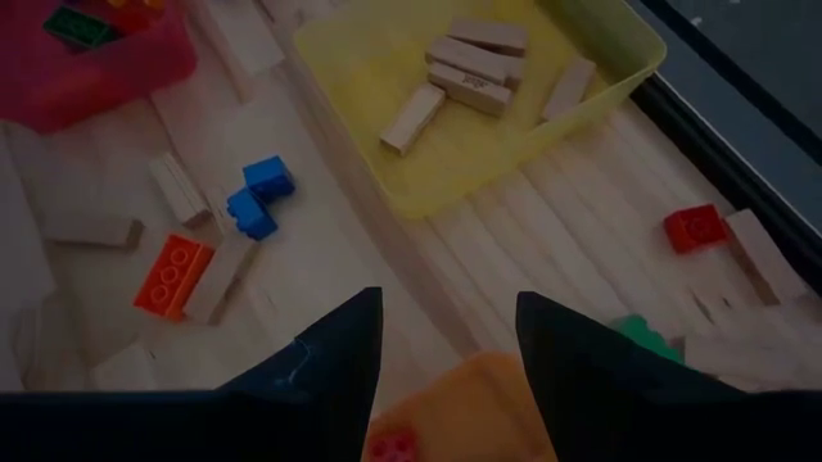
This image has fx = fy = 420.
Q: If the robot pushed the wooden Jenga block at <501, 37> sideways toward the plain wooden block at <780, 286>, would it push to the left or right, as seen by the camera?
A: right
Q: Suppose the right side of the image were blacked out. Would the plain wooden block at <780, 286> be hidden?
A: yes
